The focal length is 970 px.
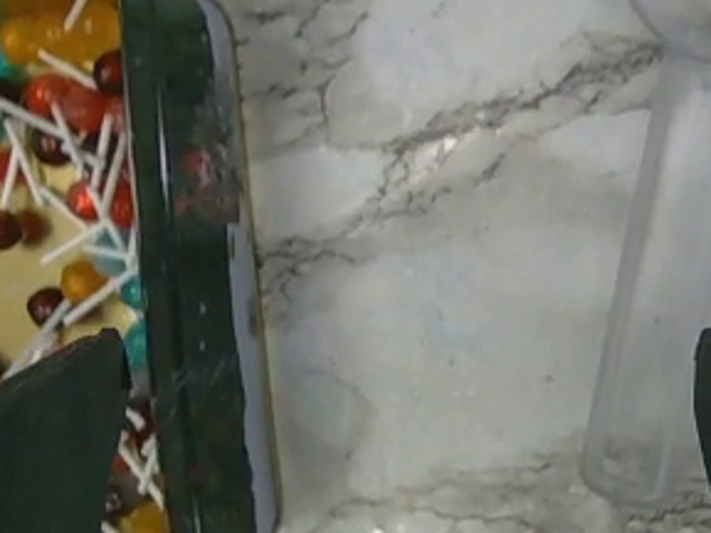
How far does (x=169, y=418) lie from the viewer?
0.826 ft

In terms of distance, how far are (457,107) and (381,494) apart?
115 millimetres

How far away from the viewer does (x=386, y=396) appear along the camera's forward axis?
0.930ft

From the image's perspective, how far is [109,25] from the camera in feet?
0.95

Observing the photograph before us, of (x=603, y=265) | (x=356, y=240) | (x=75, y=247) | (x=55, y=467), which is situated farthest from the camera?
(x=75, y=247)

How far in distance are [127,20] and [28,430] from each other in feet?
0.49

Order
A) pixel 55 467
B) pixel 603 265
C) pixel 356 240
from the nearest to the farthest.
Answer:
pixel 55 467 → pixel 603 265 → pixel 356 240

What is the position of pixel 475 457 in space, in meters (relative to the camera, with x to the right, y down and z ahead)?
(0.034, 0.054, 0.275)

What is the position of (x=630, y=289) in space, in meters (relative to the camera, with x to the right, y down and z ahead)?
(0.074, 0.006, 0.255)

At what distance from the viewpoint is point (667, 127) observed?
24.8 centimetres

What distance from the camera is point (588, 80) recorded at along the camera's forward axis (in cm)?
25.5

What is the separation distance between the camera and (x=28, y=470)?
11.9 centimetres

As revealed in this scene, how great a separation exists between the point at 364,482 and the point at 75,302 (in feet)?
0.34

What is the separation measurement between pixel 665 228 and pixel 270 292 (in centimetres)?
11.7

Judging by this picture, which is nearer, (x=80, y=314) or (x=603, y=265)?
(x=603, y=265)

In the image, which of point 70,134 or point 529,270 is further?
point 70,134

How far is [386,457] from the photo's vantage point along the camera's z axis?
0.28m

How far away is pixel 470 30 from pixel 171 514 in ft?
0.49

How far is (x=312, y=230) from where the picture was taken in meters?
0.29

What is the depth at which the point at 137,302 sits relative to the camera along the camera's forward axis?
29.4cm

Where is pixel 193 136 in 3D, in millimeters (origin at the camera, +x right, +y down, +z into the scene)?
(-43, -35, 266)

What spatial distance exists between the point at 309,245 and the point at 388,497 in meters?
0.08

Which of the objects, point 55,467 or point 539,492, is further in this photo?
point 539,492
